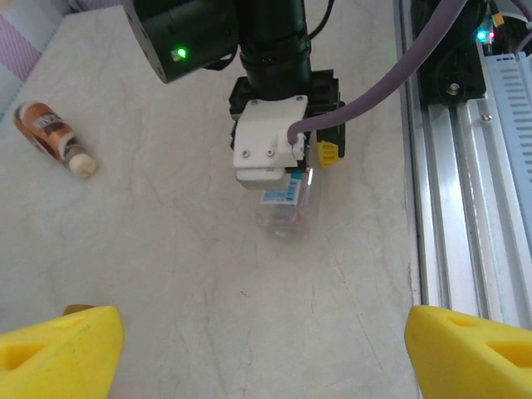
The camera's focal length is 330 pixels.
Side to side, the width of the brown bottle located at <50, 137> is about 5.5 cm.
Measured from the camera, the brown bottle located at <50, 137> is 47.4 cm away.
